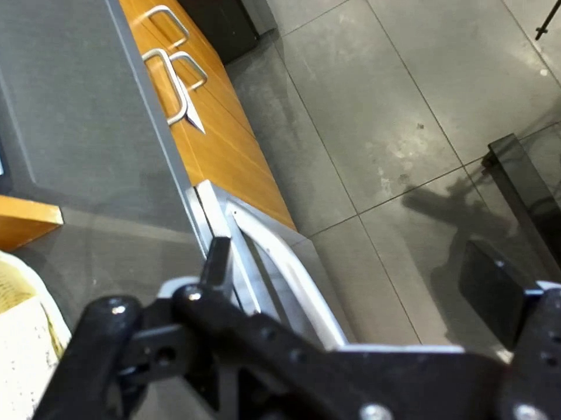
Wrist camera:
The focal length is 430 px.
Prompt: Estimate depth: pixel (484, 164). Use cm. Tell me briefly.
Response: Seen from the camera, pixel (484, 164) lies at a depth of 117.7 centimetres.

Prompt: What is the direct line distance between pixel (450, 315) and pixel (14, 100)? Use cm. Tell me briefly.
Response: Pixel (450, 315) and pixel (14, 100) are 109.6 centimetres apart.

Prompt: Give me the depth of pixel (516, 224). Use cm. Tell me briefly.
Response: Pixel (516, 224) lies at roughly 114.0 centimetres from the camera.

Prompt: At what distance from the camera does pixel (328, 118) appear? Use cm. Tell me briefly.
Response: From where the picture was taken, pixel (328, 118) is about 131.8 centimetres away.

Prompt: Range to pixel (14, 100)? Use cm. Tell me briefly.
Response: From where the picture was taken, pixel (14, 100) is about 43.1 centimetres away.

Prompt: Report the point-to-point distance between pixel (408, 330) and pixel (484, 164). Use cm. Tell me briefly.
Response: Between pixel (408, 330) and pixel (484, 164), the distance is 49.6 centimetres.

Prompt: Range to pixel (450, 315)? Use cm. Tell me briefly.
Response: From the viewpoint of this photo, pixel (450, 315) is 115.4 centimetres away.

